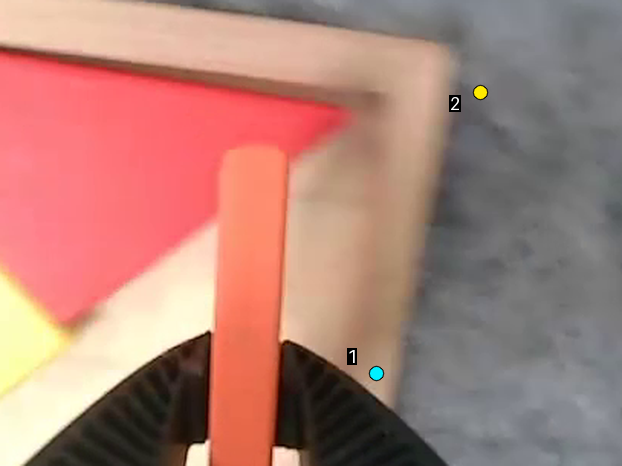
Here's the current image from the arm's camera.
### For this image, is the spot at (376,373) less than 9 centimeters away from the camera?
no

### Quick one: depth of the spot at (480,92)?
roughly 13 centimeters

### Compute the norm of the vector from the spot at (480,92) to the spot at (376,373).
roughly 6 centimeters

